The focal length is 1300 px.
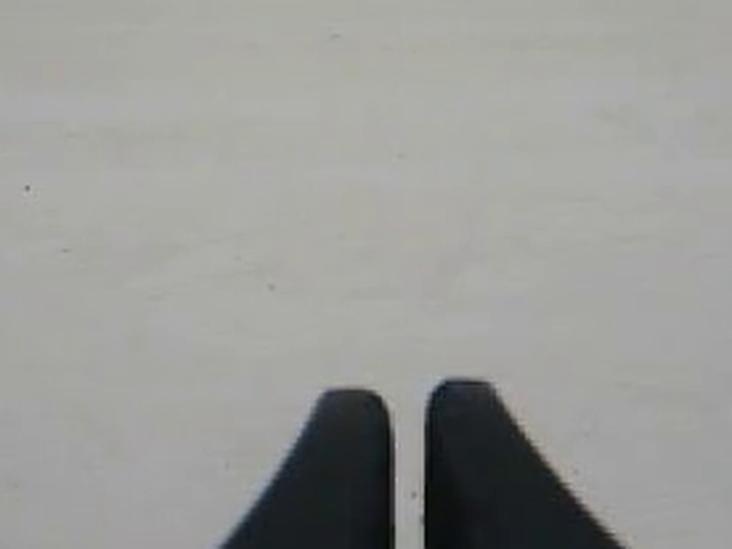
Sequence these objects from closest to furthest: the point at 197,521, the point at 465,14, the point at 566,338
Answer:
the point at 197,521 < the point at 566,338 < the point at 465,14

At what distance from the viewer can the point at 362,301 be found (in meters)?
0.431

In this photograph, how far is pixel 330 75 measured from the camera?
1.794ft

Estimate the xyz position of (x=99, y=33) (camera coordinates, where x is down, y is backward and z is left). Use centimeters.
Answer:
(-10.6, -56.8, 11.7)

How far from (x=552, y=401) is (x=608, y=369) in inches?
0.96

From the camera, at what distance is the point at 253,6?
59.5cm

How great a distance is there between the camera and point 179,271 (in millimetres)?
438

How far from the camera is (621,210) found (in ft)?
1.566

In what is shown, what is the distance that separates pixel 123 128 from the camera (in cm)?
50.7

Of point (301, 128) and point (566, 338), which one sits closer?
point (566, 338)

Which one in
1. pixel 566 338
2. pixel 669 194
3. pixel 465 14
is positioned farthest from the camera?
pixel 465 14

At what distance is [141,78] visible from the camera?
0.539 m

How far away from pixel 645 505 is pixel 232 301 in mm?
146

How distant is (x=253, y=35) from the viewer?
1.875 ft

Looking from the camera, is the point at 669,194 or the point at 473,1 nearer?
the point at 669,194

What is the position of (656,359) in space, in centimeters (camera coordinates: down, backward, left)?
(2.6, -41.5, -9.1)

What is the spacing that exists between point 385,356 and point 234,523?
0.080 meters

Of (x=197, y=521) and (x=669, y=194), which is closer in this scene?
(x=197, y=521)

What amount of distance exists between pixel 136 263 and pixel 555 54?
22.6 centimetres

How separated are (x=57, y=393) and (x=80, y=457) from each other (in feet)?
0.090

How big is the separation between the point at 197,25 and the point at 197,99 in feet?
0.216

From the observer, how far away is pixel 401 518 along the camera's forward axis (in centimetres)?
35.9

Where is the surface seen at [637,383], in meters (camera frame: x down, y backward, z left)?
(0.033, -0.406, -0.083)
